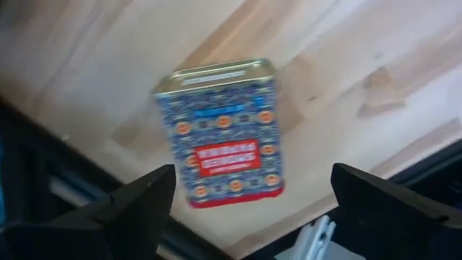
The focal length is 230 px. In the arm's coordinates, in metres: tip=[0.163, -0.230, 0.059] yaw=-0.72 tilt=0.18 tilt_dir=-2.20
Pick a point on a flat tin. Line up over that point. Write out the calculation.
Flat tin: at (219, 133)
Going straight down, the gripper lands at: (251, 147)
Gap right in the image ≈ -0.017 m
Gap up in the image ≈ 0.009 m
Image right, in the arm's axes = (cos(yaw), sin(yaw)) = (cos(-0.72), sin(-0.72)) = (0.752, -0.659)
Image up, in the arm's axes = (-sin(yaw), cos(yaw)) = (0.659, 0.752)
Move = gap right × image right + gap up × image up = -0.017 × (0.752, -0.659) + 0.009 × (0.659, 0.752) = (-0.007, 0.018) m
New position = tip + move = (0.163, -0.230) + (-0.007, 0.018) = (0.156, -0.212) m
Length of the move = √((-0.007)² + 0.018²) = 0.019 m
Lined up before the move (within 0.02 m)? 0.019 < 0.02, so yes
